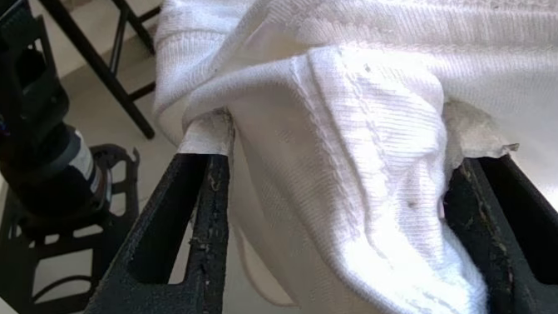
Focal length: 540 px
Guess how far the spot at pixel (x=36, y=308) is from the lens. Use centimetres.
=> About 54cm.
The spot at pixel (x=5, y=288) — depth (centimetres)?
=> 56cm.
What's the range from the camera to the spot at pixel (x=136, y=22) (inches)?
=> Somewhere near 64in.
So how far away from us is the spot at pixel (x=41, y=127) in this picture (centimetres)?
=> Close to 52cm.
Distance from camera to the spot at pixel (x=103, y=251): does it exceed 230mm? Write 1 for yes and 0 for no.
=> 1
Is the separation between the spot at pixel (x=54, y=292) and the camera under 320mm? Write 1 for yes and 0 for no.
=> 0
